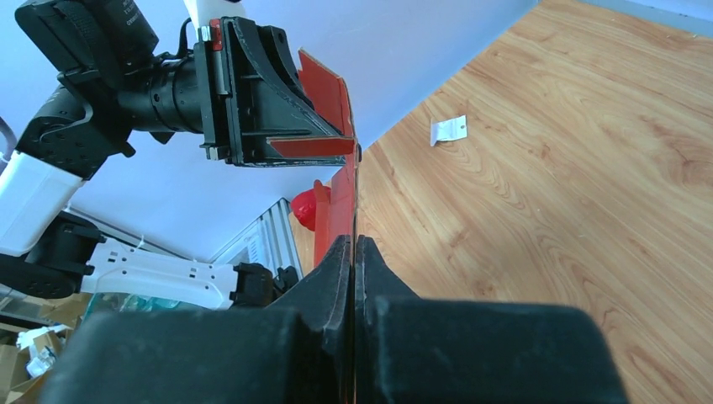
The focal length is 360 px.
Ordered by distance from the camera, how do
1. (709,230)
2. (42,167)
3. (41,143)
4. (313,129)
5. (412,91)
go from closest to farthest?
(313,129) → (41,143) → (42,167) → (709,230) → (412,91)

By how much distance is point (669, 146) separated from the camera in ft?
1.431

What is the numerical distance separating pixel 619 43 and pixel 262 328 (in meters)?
0.708

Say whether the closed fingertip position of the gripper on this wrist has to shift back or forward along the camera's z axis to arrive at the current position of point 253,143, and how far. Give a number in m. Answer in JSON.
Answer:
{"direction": "forward", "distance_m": 0.114}

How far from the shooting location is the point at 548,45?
62.7 centimetres

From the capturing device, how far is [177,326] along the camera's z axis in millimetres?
33

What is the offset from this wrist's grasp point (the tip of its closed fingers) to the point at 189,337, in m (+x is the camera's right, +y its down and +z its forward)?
(-0.009, -0.006, -0.117)

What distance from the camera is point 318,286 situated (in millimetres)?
90

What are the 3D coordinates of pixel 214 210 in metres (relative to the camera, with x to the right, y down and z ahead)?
(-0.326, 0.026, 0.852)

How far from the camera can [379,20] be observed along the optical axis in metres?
0.687

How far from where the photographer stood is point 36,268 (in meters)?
0.415

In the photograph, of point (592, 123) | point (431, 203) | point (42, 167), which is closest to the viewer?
point (42, 167)

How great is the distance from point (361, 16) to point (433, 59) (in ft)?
0.622

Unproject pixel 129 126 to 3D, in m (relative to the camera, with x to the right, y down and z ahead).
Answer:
(-0.192, -0.063, 0.307)

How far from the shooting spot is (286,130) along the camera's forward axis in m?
0.258

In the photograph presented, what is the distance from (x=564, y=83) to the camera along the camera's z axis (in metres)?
0.571

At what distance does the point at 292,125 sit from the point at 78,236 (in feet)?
1.261

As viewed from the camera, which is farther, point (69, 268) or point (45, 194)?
point (69, 268)

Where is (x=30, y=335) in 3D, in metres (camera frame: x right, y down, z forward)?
(-2.132, 0.895, 2.366)

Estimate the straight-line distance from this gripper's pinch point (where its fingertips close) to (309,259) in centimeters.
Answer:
58.9

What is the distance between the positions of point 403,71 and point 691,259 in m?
0.572

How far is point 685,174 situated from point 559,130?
0.163m

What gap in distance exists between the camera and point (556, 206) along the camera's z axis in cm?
48.3

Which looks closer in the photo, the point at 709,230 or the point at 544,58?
the point at 709,230

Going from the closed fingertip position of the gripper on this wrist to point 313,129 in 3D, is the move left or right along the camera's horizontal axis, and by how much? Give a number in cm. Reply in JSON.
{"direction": "left", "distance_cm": 2.2}

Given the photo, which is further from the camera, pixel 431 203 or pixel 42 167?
pixel 431 203

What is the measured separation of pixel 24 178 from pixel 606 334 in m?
0.598
